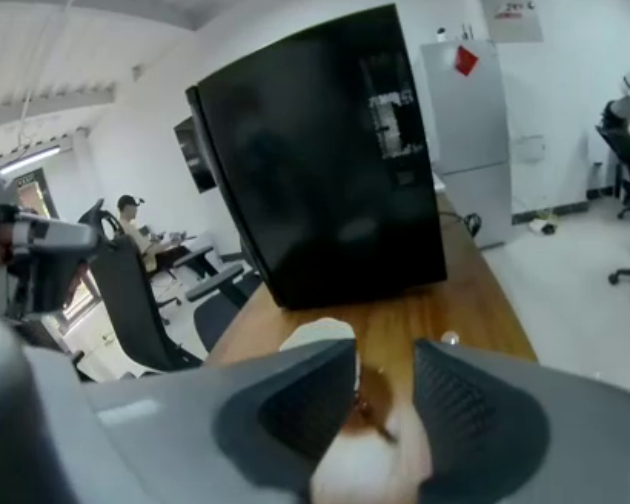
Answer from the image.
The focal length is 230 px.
the point at (460, 105) range from camera (mm) = 1040
sensor-to-point at (512, 92) distance (mm) = 1070
the point at (490, 88) distance from lens (mm) = 929
farther from viewpoint the point at (572, 263) vs the point at (321, 45) = point at (572, 263)
farther item, the point at (538, 155) vs the point at (349, 443) = point at (538, 155)
the point at (572, 263) distance from the point at (460, 105) (mm) = 1310
the point at (538, 155) distance from the point at (349, 443) (mm) = 2204
